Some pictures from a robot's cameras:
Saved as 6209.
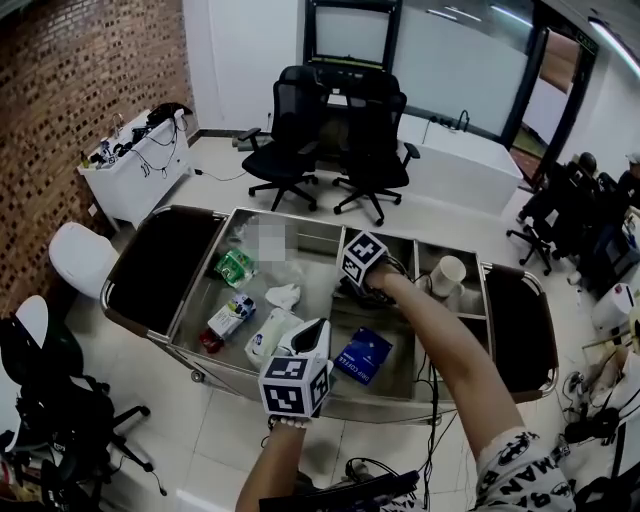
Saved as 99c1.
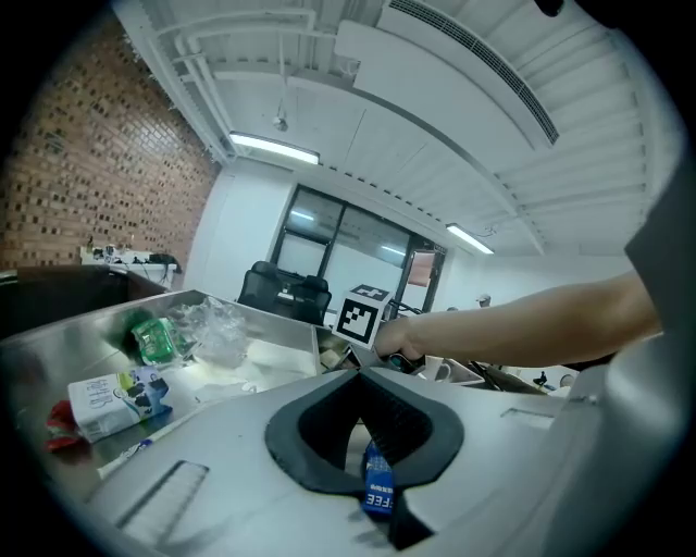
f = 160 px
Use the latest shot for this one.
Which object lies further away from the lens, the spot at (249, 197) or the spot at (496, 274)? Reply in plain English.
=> I'd go with the spot at (496, 274).
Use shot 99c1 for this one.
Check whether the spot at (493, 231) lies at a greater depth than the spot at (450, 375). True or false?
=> true
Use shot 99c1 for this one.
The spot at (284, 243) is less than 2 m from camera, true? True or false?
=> false
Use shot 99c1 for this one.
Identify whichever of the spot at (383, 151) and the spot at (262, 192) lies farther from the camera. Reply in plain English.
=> That would be the spot at (262, 192).
